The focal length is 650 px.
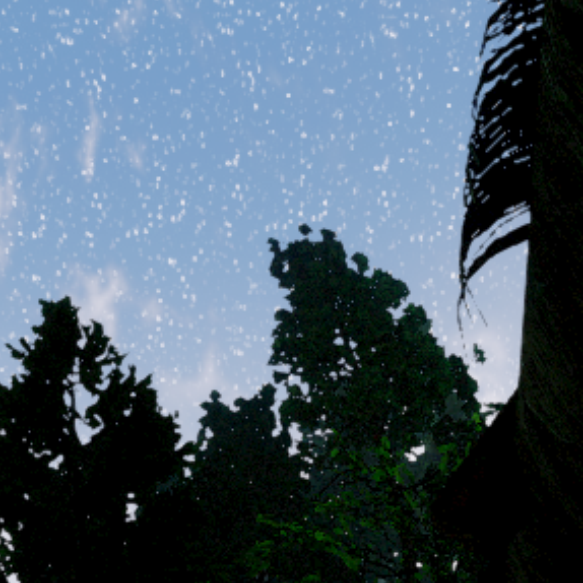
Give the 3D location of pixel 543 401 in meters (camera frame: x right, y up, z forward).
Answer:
(0.74, -0.35, 2.13)

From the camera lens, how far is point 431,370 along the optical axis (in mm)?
58350

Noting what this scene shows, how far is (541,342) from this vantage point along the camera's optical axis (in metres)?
1.96

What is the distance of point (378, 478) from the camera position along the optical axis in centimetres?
2502

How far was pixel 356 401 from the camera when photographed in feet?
184

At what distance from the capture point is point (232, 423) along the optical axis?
68.6 m

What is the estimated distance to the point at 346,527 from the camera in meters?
21.1

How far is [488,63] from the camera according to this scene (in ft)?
4.88

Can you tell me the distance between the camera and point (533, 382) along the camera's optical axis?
2.17 meters

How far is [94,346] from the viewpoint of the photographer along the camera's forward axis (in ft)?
36.1
